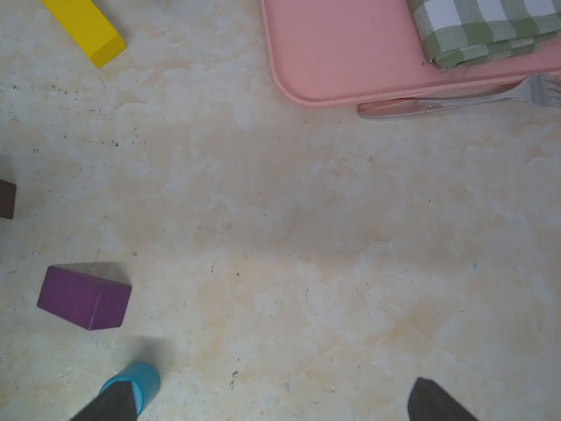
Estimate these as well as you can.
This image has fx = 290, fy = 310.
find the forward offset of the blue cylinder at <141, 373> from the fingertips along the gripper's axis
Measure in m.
0.071 metres
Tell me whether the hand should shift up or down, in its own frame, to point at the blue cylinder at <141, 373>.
Down
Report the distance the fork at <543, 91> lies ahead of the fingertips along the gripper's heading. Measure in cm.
20.3 centimetres
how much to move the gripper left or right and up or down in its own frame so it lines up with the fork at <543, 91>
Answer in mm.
Right 223 millimetres, up 71 millimetres
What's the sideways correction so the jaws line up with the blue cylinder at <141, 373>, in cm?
Left 9.3 centimetres
